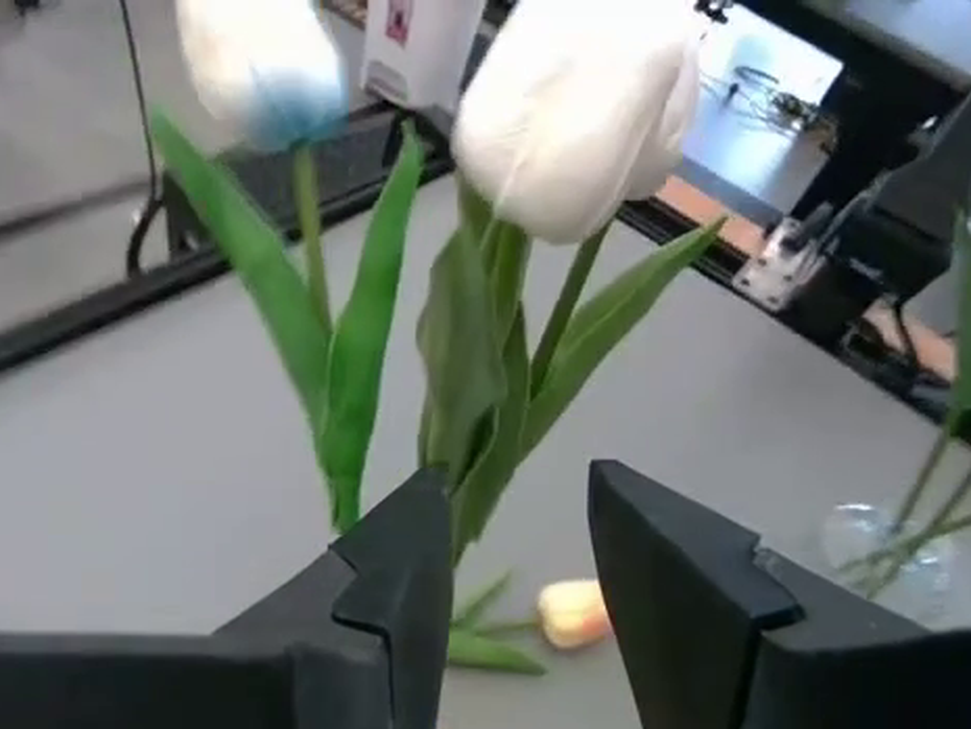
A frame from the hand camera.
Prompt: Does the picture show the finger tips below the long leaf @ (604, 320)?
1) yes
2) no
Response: 1) yes

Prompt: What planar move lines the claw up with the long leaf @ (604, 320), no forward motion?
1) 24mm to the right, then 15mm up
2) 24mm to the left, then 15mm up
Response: 1) 24mm to the right, then 15mm up

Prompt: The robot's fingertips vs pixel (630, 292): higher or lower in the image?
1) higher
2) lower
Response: 2) lower

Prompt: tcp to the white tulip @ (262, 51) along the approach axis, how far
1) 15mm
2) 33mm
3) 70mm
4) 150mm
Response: 3) 70mm

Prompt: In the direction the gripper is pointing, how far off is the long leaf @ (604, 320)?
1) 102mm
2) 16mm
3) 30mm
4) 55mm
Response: 4) 55mm

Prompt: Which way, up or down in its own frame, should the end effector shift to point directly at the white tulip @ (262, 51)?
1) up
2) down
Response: 1) up

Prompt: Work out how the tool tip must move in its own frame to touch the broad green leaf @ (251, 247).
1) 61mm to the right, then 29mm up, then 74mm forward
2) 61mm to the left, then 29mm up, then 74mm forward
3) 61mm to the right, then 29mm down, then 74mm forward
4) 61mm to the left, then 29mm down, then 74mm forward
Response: 2) 61mm to the left, then 29mm up, then 74mm forward

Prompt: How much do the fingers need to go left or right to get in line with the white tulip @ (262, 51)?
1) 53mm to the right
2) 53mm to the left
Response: 2) 53mm to the left

